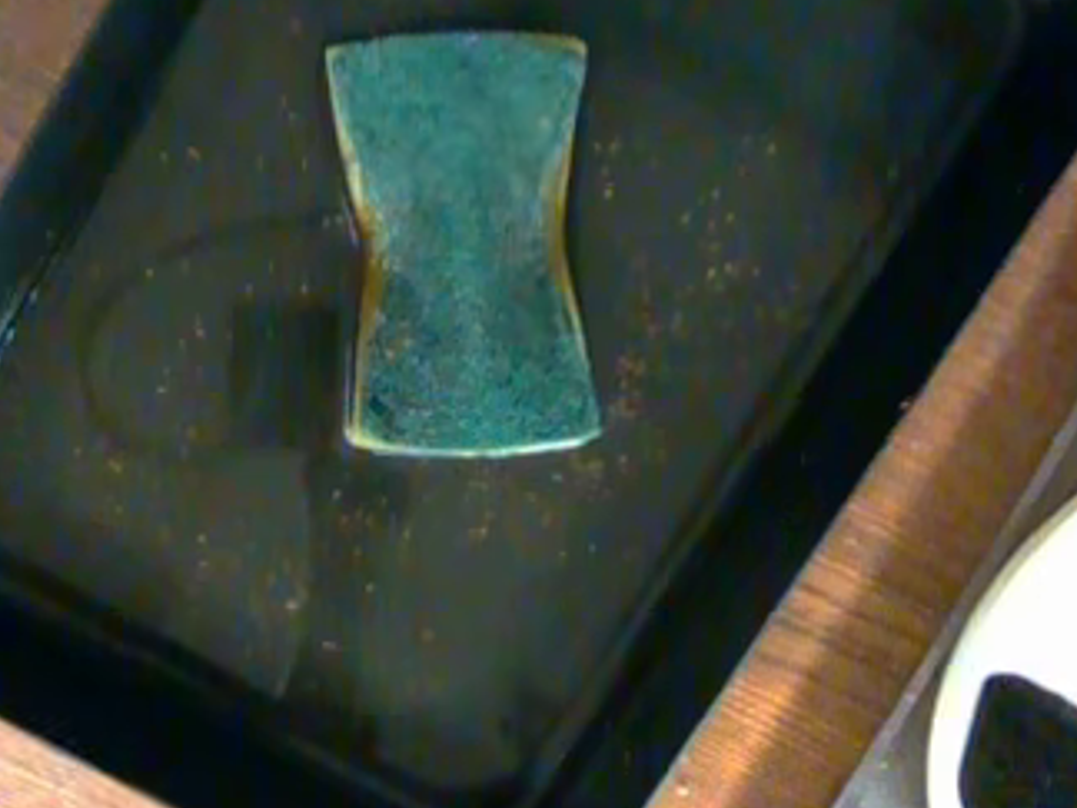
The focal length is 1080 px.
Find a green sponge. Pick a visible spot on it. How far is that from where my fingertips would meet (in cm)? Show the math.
Where the fingertips would meet: pixel (442, 743), depth: about 9.5 cm
Green sponge: pixel (463, 244), depth: about 23.0 cm
Forward = object depth - fingertip depth = 23.0 - 9.5 = 13.5 cm
Right of the fingertips: about 0.3 cm
Down from the fingertips: about -5.9 cm
Straight-line distance = sqrt(forward^2 + right^2 + down^2) = sqrt(13.5^2 + 0.3^2 + (-5.9)^2) = 14.7 cm
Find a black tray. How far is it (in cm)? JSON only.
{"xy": [782, 128], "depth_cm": 26.3}
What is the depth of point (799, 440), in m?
0.266
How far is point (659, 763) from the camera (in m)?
0.246
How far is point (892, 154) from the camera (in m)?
0.266
